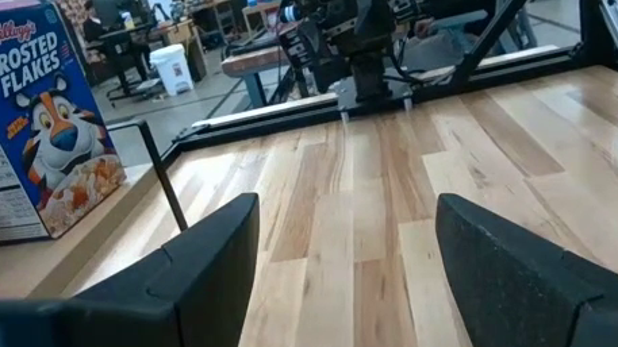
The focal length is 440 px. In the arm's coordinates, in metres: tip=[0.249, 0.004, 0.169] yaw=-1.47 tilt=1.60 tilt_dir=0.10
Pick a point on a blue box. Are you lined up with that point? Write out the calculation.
Blue box: at (15, 115)
Spot straight below the gripper: below the picture
Gap right in the picture ~ -0.160 m
Gap up in the picture ~ 0.117 m
Picture right, in the arm's axes = (cos(yaw), sin(yaw)) = (cos(-1.47), sin(-1.47)) = (0.101, -0.995)
Picture up, in the arm's axes = (-sin(yaw), cos(yaw)) = (0.995, 0.101)
Move = gap right * picture right + gap up * picture up = -0.160 * (0.101, -0.995) + 0.117 * (0.995, 0.101) = (0.100, 0.171) m
New position = tip + move = (0.249, 0.004) + (0.100, 0.171) = (0.349, 0.175) m
Length of the move = sqrt(0.100**2 + 0.171**2) = 0.198 m
Lined up (within 0.02 m)? 0.198 >= 0.02, so no
